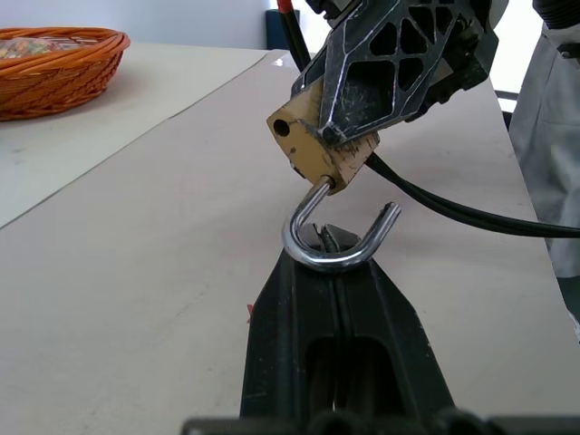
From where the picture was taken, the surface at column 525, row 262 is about 21 cm away.
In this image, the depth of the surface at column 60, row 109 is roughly 42 cm.
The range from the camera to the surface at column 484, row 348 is 17 cm.
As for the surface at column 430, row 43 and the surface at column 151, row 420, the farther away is the surface at column 151, row 420.
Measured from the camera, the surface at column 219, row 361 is 17 cm away.
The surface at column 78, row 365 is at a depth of 16 cm.
